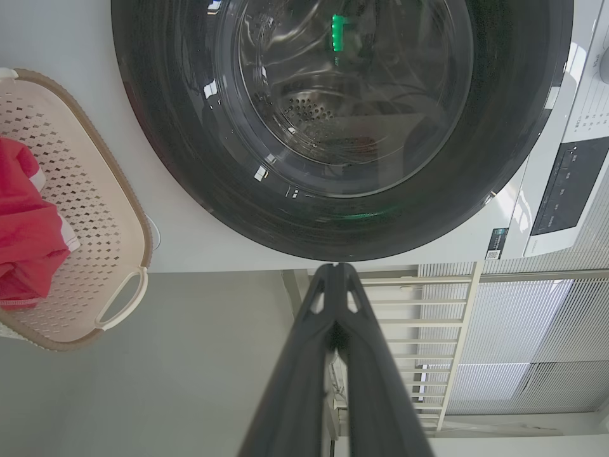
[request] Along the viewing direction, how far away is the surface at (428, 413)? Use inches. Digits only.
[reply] 85.9
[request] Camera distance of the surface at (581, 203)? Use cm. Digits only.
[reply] 38.4
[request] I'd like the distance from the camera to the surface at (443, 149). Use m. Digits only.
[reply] 0.395
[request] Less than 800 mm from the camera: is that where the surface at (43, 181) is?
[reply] Yes
